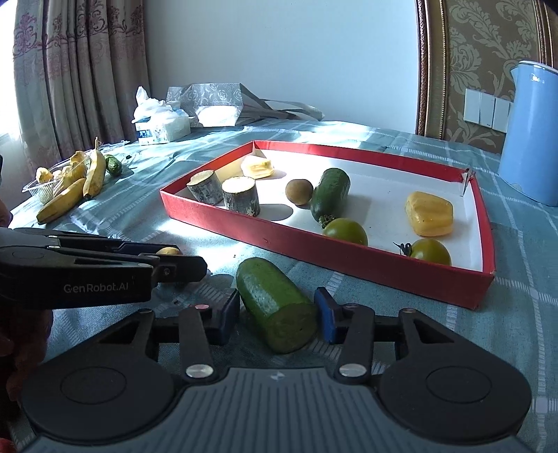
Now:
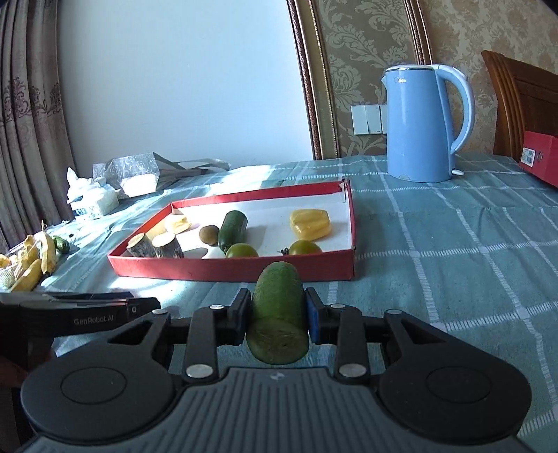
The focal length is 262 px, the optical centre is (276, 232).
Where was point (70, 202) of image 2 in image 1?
[135, 122]
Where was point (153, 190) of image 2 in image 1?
[233, 124]
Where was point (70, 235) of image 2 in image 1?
[128, 157]
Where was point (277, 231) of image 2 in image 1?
[386, 210]
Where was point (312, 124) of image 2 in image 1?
[421, 96]
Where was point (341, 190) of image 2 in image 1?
[462, 181]
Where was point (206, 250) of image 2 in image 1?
[290, 210]
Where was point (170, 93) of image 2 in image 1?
[266, 28]
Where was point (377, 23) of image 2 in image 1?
[504, 10]
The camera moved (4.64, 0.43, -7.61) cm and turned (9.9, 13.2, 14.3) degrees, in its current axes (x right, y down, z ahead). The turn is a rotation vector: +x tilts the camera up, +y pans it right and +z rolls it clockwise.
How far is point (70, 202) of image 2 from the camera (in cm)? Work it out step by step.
Match in image 1: (135, 122)
Lens distortion: too large to triangulate
Estimated depth: about 60.5 cm
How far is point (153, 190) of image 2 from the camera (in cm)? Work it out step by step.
Match in image 1: (233, 124)
Lens distortion: too large to triangulate
Estimated depth: about 66.3 cm
